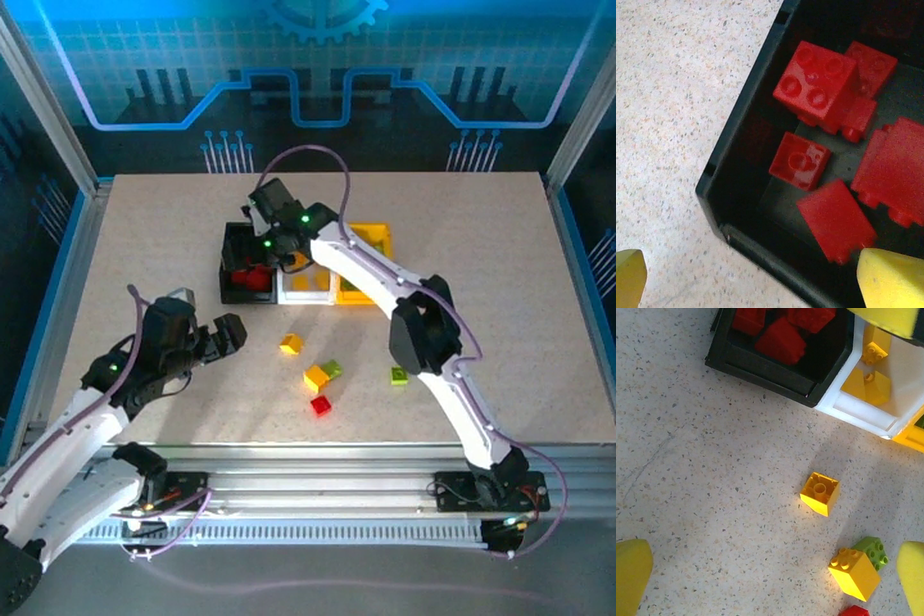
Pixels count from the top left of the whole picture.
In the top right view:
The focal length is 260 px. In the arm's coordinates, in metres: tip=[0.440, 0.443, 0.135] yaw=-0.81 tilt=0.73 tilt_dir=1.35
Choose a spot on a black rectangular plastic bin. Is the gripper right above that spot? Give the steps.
Black rectangular plastic bin: at (746, 135)
Where the gripper would land: (808, 234)
Offset right in the picture: about -0.025 m
Offset up in the picture: about 0.060 m
Picture right, in the arm's axes = (cos(yaw), sin(yaw)) = (cos(-0.81), sin(-0.81)) = (0.689, -0.724)
Picture up, in the arm's axes = (-sin(yaw), cos(yaw)) = (0.724, 0.689)
Move = offset right * picture right + offset up * picture up = -0.025 * (0.689, -0.724) + 0.060 * (0.724, 0.689) = (0.026, 0.059) m
Goal = tip + move = (0.440, 0.443) + (0.026, 0.059) = (0.466, 0.502) m
Length of the move = sqrt(0.026^2 + 0.059^2) = 0.064 m
Lined up (within 0.02 m)? 0.064 >= 0.02, so no
